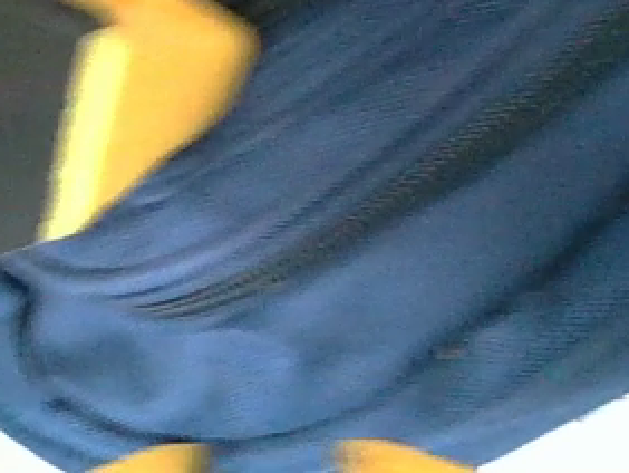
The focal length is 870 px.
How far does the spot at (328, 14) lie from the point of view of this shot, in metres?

0.131

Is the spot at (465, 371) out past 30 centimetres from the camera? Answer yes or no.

no

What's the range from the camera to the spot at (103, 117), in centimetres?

10.7

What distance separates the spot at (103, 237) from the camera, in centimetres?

15.2

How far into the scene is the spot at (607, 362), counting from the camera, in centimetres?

14.5

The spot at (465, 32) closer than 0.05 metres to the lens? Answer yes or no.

no

